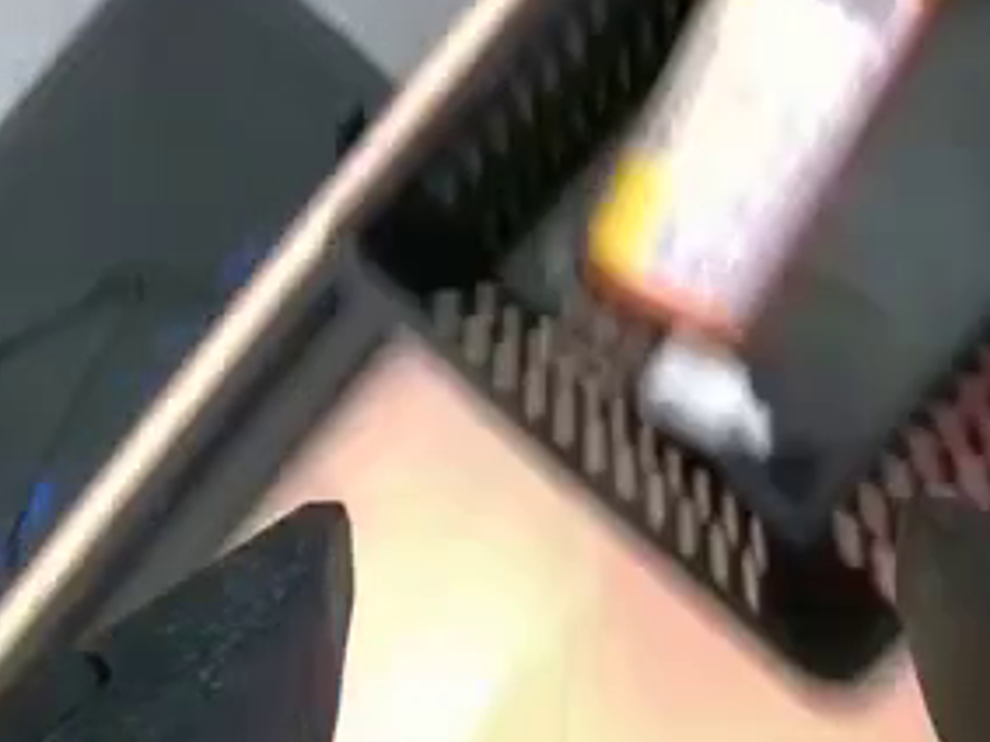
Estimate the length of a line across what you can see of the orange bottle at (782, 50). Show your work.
Actual size ≈ 3.5 cm
Edge pixels: (694, 17), (887, 90)
Apparent size = sqrt((887 - 694)^2 + (90 - 17)^2) = 206 px
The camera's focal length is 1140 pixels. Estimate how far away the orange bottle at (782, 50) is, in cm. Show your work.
Distance = focal length * actual size / apparent size = 1140 * 3.5 / 206 = 19.4 cm
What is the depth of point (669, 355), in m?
0.208
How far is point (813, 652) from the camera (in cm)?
17.4
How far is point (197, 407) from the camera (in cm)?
22.1
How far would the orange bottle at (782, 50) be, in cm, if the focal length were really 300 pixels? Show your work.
Distance = focal length * actual size / apparent size = 300 * 3.5 / 206 = 5.1 cm
